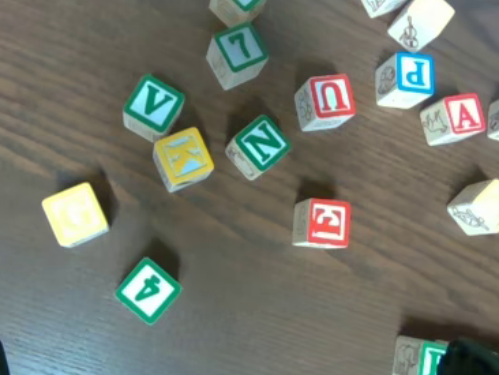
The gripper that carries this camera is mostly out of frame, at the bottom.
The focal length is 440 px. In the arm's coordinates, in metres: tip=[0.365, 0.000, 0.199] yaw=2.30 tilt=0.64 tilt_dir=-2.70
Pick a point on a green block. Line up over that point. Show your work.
Green block: at (149, 291)
Going straight down, the gripper lands at: (157, 309)
Offset right in the image ≈ -0.005 m
Offset up in the image ≈ 0.011 m
Image right, in the arm's axes = (cos(yaw), sin(yaw)) = (cos(2.30), sin(2.30)) = (-0.666, 0.746)
Image up, in the arm's axes = (-sin(yaw), cos(yaw)) = (-0.746, -0.666)
Move = offset right × image right + offset up × image up = -0.005 × (-0.666, 0.746) + 0.011 × (-0.746, -0.666) = (-0.005, -0.011) m
New position = tip + move = (0.365, 0.000) + (-0.005, -0.011) = (0.360, -0.011) m
Length of the move = √((-0.005)² + (-0.011)²) = 0.012 m
Lined up before the move (within 0.02 m)? 0.012 < 0.02, so yes
